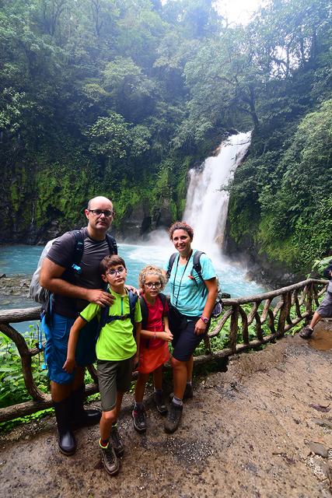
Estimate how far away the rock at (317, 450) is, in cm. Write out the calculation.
Edges: (307, 444), (328, 453)
Real size ≈ 20.1 cm
Apparent size = √((328 - 307)² + (453 - 444)²) = 23 px
Focal length ≈ 250 px
Distance = focal length × real size / apparent size = 250 × 20.1 / 23 = 218.5 cm
